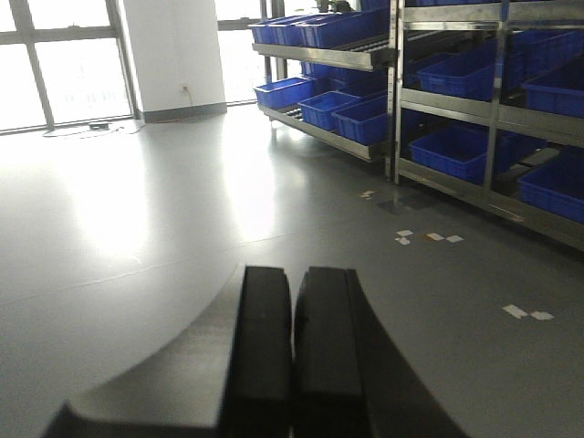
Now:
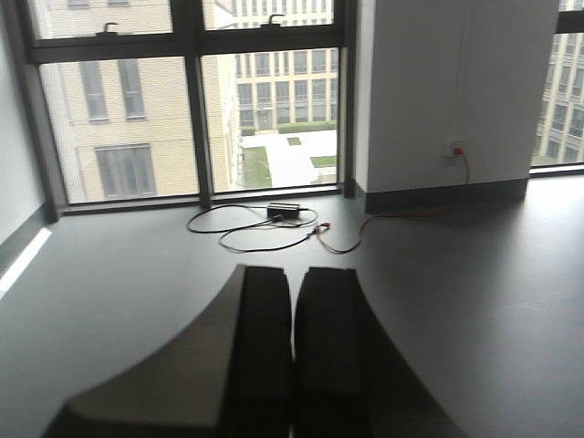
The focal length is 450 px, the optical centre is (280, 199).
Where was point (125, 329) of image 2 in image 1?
[120, 332]
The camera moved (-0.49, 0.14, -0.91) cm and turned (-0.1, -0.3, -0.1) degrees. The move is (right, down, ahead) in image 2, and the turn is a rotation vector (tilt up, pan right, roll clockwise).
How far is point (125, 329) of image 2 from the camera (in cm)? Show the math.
Same point in image 1: (120, 332)
Lens distortion: small
Corrected for the turn = (120, 332) rotated by (0.1, 0.3, 0.1) degrees = (122, 331)
Shift in x = 122 − 125 = -3 px, too small to triangulate
Estimated depth ≈ 159.7 cm
